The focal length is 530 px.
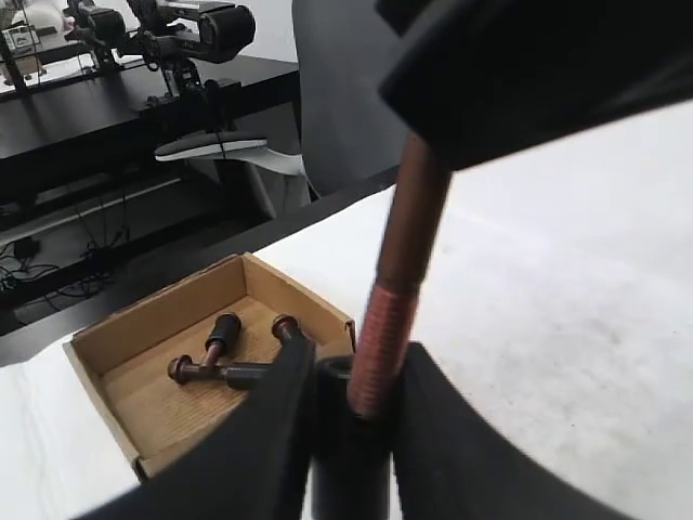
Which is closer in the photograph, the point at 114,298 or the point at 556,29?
the point at 556,29

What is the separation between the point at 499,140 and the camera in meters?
0.076

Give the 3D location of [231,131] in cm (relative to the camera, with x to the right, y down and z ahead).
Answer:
(-28.3, -25.6, 130.3)

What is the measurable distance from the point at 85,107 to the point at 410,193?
1.538m

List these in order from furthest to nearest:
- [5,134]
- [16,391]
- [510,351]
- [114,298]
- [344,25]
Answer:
1. [5,134]
2. [344,25]
3. [114,298]
4. [16,391]
5. [510,351]

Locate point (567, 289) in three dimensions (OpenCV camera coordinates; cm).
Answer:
(17.0, 4.1, 41.5)

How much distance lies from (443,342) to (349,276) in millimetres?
126

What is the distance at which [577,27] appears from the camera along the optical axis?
0.207ft

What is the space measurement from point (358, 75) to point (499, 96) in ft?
3.292

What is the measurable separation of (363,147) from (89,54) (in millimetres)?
1546

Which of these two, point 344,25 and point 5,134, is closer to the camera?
point 344,25

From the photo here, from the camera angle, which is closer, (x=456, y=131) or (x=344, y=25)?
(x=456, y=131)

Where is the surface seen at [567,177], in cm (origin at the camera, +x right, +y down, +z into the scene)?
(24.0, -6.5, 58.6)

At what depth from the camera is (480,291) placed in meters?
0.431

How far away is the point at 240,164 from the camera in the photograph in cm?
216.5

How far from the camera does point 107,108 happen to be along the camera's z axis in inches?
53.01

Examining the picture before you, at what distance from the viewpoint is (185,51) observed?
3.802 ft

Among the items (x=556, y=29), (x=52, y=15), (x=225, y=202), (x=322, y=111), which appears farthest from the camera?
(x=52, y=15)

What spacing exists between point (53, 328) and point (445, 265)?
14.23 inches

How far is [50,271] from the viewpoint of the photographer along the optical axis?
217.2 centimetres

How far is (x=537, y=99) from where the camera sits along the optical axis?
70 mm

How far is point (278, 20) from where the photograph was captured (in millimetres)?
1453

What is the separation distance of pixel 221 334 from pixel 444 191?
34.5 cm
